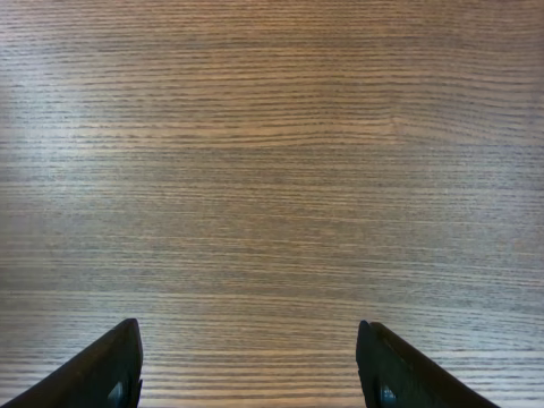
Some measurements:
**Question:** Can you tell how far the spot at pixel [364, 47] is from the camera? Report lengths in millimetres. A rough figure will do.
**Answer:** Maybe 192 mm.

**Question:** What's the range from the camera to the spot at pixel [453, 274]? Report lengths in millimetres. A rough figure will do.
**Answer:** Depth: 210 mm.

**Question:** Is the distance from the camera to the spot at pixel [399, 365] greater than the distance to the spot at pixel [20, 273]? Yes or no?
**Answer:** No

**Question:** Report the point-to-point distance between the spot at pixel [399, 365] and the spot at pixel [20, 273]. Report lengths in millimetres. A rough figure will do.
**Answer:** Best guess: 219 mm.

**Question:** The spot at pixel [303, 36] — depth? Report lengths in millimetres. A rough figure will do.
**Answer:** 191 mm.

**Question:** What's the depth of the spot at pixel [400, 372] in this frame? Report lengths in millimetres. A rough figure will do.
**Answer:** The depth is 71 mm.

